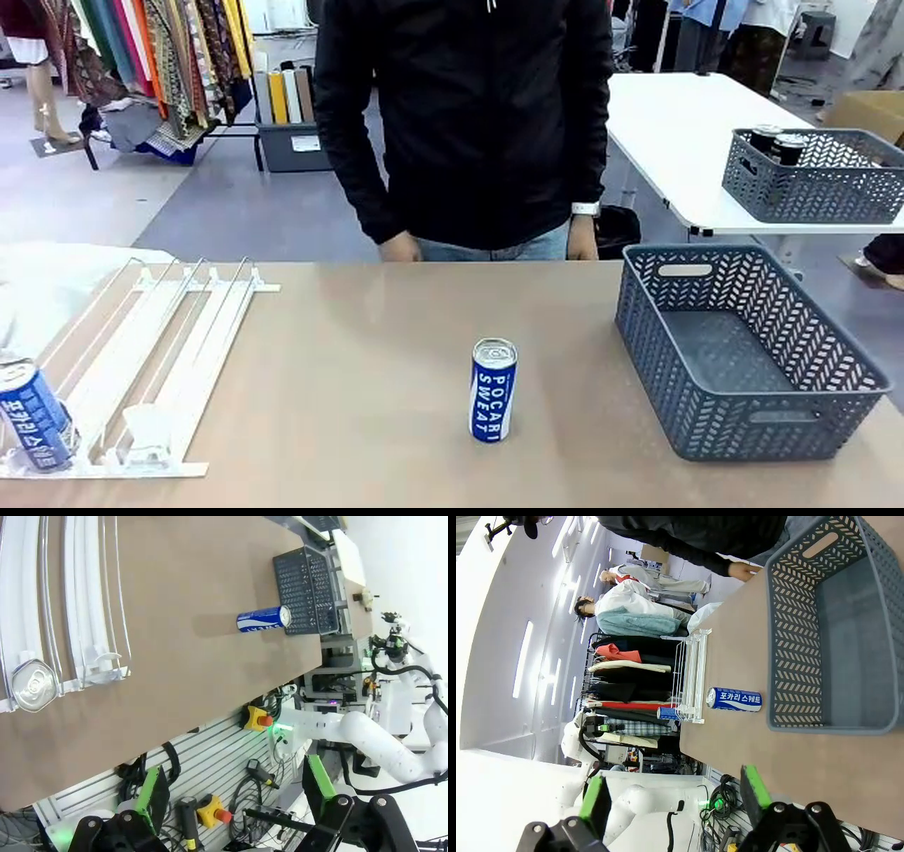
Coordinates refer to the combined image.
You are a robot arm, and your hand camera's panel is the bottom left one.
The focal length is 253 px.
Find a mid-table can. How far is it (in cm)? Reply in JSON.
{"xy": [263, 620], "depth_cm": 58.7}
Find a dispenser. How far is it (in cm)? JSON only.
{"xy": [84, 600], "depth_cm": 34.7}
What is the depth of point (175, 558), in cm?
48.3
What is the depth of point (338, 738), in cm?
85.9
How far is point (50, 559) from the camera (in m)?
0.293
